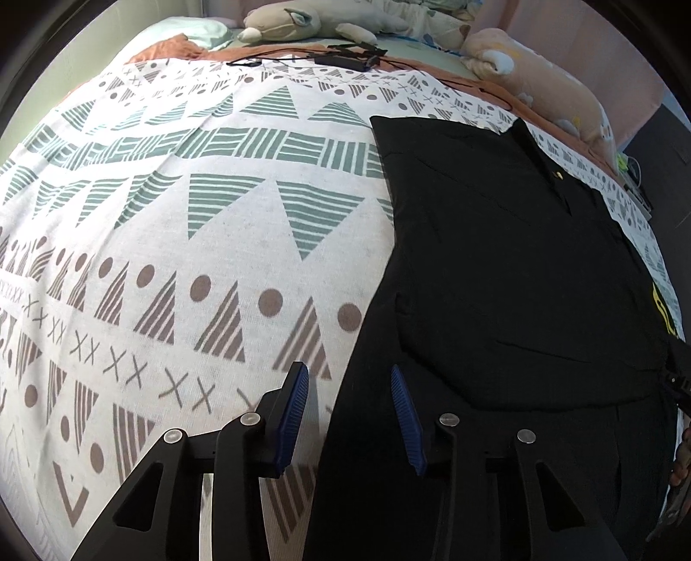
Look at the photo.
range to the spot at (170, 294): 5.4 inches
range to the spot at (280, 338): 5.5 inches
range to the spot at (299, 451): 4.4 inches
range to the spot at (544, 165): 9.6 inches
